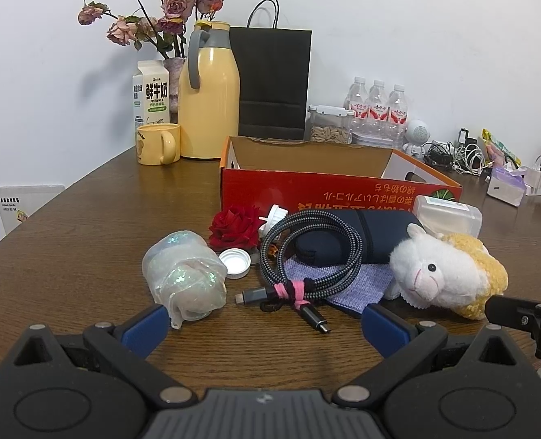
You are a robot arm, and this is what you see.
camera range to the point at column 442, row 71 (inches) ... 31
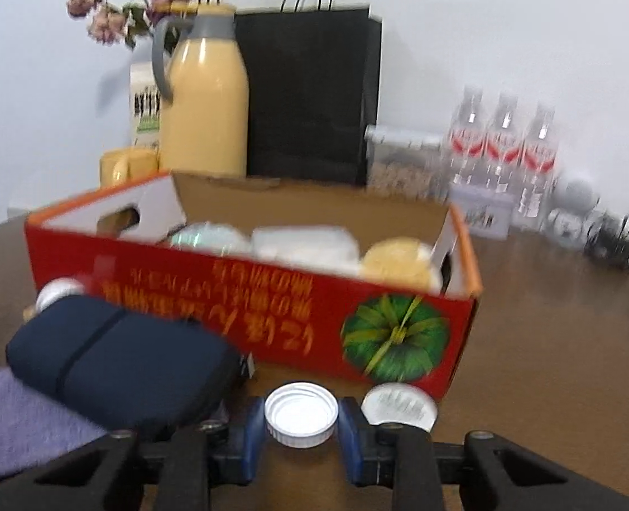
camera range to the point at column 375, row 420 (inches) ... 8
